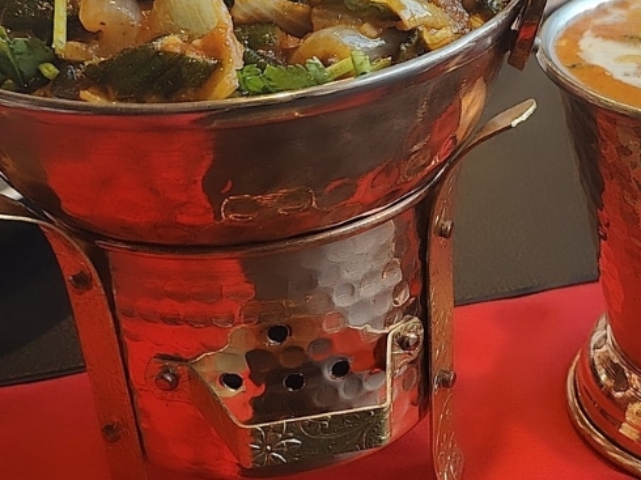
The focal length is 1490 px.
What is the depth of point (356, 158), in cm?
36.9
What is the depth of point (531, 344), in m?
0.506
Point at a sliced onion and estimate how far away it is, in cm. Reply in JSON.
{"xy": [271, 12], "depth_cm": 38.1}
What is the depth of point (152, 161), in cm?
35.3
